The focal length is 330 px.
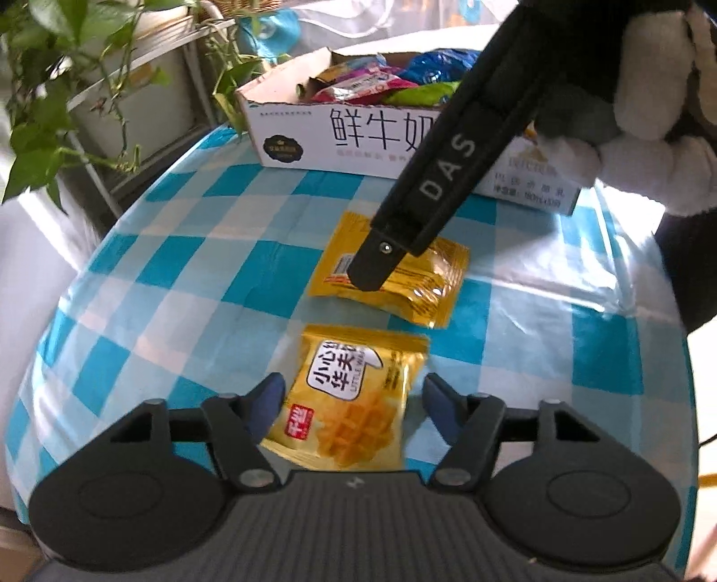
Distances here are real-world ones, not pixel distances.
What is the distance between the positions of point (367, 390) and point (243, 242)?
156 mm

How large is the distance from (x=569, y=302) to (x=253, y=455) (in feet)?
0.63

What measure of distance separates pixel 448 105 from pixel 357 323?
133 mm

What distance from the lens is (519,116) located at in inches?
2.53

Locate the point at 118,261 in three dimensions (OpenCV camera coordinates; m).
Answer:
(-0.236, -0.039, 0.270)

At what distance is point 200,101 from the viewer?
48.0 cm

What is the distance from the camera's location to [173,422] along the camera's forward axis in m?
0.08

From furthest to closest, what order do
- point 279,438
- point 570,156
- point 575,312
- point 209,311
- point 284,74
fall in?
point 284,74
point 209,311
point 575,312
point 279,438
point 570,156

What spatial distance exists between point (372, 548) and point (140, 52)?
457 millimetres

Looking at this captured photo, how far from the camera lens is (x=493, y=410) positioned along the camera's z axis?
0.09 metres

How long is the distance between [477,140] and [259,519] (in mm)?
94

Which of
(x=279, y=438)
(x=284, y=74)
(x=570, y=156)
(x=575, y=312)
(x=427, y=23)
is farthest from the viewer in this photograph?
(x=427, y=23)

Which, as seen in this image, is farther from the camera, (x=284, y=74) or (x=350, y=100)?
(x=284, y=74)

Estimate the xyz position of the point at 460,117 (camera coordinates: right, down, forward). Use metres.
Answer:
(0.026, -0.045, 0.070)

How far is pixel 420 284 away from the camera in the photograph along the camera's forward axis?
178 millimetres

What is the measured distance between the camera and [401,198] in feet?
0.29

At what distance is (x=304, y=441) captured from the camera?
13.3cm

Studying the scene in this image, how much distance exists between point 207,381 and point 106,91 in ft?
0.98

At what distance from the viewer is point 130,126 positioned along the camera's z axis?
1.412 feet

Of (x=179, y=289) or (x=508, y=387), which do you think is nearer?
(x=508, y=387)

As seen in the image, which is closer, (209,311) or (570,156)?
(570,156)

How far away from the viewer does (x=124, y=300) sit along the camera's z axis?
0.23 meters

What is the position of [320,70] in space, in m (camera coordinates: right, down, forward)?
(-0.041, -0.274, 0.327)
